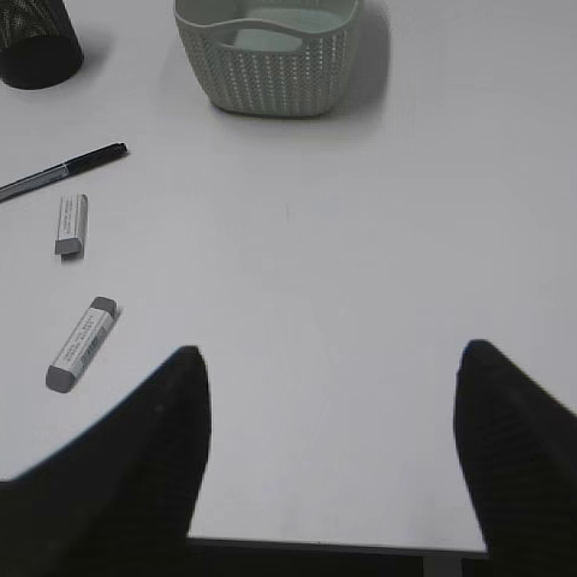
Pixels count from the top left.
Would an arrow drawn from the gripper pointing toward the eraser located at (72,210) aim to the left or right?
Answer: left
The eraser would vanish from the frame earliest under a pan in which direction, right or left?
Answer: right
